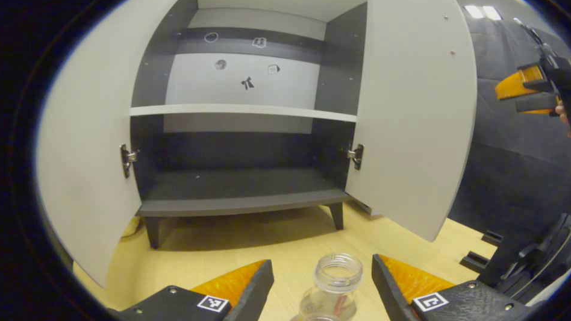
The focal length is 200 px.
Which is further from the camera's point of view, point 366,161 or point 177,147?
point 177,147

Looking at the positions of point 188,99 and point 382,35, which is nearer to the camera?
point 382,35

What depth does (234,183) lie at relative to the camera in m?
0.479

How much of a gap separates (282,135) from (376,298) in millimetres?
579

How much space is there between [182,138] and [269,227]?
40.7cm

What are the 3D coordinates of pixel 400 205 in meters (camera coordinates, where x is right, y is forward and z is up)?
(0.208, 0.298, -0.095)

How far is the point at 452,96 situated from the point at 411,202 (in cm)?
21.7

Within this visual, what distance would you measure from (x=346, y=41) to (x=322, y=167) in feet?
1.477

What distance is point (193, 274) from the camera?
0.970 feet

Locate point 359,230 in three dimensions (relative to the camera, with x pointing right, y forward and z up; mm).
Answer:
(201, 473, -225)

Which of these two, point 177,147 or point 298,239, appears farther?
point 177,147

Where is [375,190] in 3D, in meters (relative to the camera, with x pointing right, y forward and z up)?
(0.183, 0.359, -0.069)

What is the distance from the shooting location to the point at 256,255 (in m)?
0.381

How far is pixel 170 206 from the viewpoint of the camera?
33.7 cm

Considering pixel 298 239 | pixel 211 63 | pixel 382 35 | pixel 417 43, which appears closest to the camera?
pixel 417 43

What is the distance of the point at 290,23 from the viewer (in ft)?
1.738

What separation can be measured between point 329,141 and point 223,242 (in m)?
0.418

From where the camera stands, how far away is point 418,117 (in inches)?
10.13

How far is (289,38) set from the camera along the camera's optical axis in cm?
55.1

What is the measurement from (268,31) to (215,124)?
1.318ft

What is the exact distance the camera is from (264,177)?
1.734 feet

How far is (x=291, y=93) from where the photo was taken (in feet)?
2.031

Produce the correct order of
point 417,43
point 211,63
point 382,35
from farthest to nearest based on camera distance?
point 211,63, point 382,35, point 417,43
